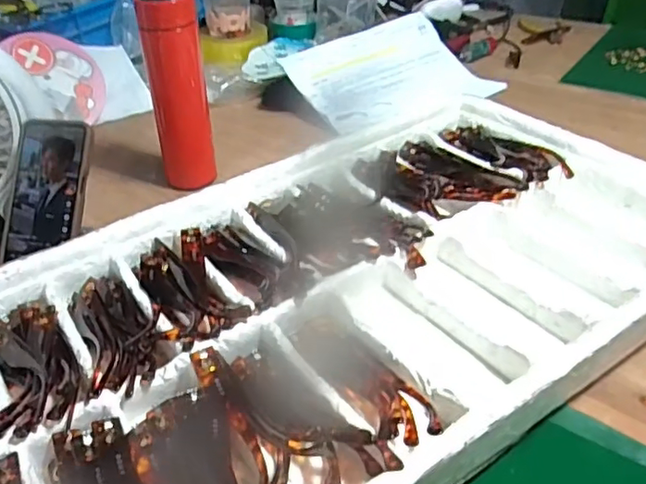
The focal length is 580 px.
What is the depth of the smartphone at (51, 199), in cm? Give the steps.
Edge pixels: (55, 120), (39, 250)
True span across the view ≈ 13.4 cm
Span in pixels = sqrt((55 - 39)^2 + (250 - 120)^2) = 131 px
Depth = focal length * true span / span in pixels = 580 * 13.4 / 131 = 59.3 cm
